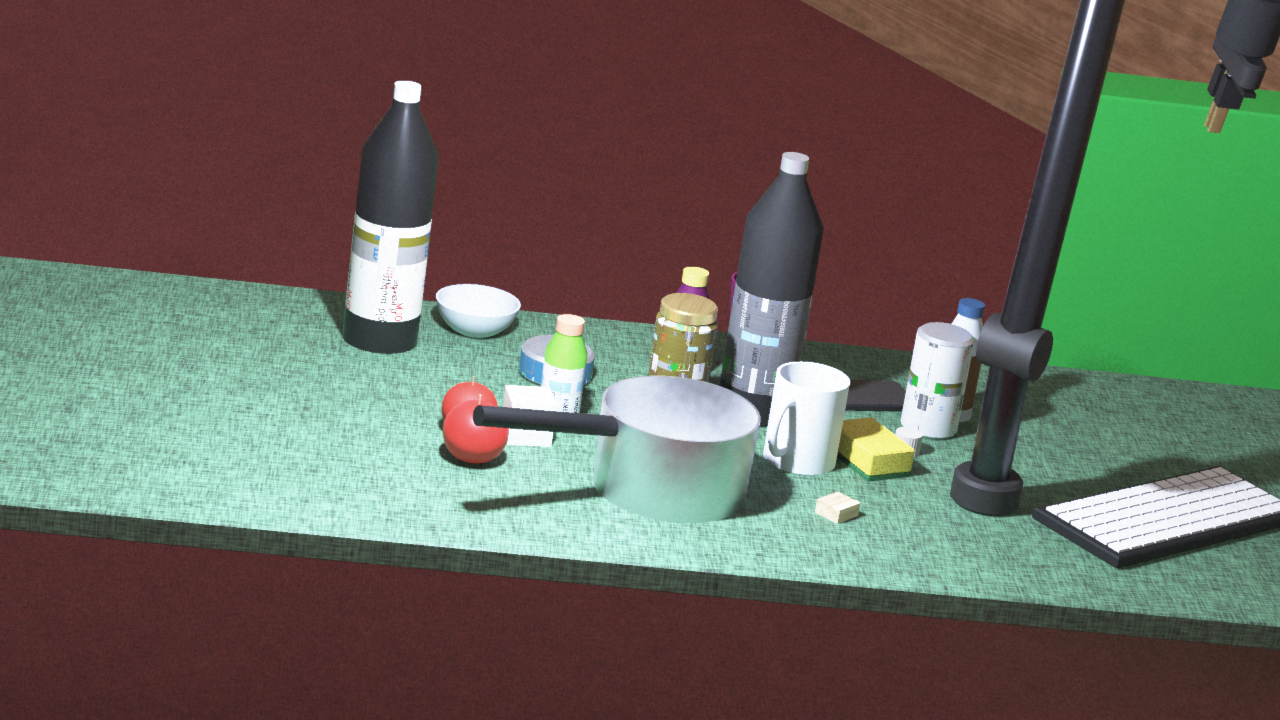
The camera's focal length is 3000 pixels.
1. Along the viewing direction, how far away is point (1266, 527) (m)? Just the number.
3.32
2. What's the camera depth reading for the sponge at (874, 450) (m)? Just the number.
3.30
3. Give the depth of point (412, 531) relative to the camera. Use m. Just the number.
3.04
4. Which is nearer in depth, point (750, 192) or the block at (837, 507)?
block at (837, 507)
